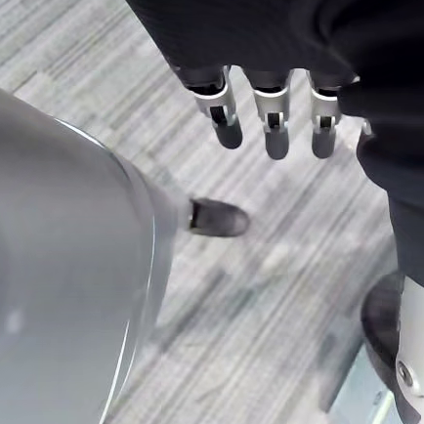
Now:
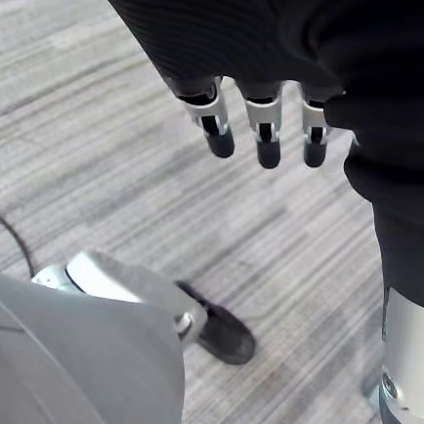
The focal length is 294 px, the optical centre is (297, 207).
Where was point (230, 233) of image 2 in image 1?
[168, 325]
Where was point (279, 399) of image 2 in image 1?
out of view
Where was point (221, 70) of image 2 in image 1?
on the gripper
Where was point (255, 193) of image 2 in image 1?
[186, 273]
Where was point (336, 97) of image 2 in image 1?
on the gripper
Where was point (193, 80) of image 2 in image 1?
on the gripper
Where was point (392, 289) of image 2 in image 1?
on the gripper
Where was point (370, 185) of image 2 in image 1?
on the gripper
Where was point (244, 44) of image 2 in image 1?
on the gripper
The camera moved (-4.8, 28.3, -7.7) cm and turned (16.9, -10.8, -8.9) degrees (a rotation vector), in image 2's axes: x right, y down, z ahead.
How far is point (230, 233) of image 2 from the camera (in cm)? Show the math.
In image 1: (168, 325)
Lens distortion: small
With the camera's turn undone = (168, 325) rotated by (-16.9, 10.8, 8.9) degrees = (190, 407)
Parallax in y = 407 - 233 = 174 px
Pixels from centre = 407 - 207 = 200 px
Depth = (focal length · move down - pixels from centre · move ahead) / parallax = (294 · 28.3 - 200 · (-7.7)) / 174 = (8320.2 - (-1540)) / 174 = 9860.2 / 174 = 56.7 cm
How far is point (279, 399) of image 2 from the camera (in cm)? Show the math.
In image 1: out of view, so can't triangulate
Depth ≈ 52.0 cm
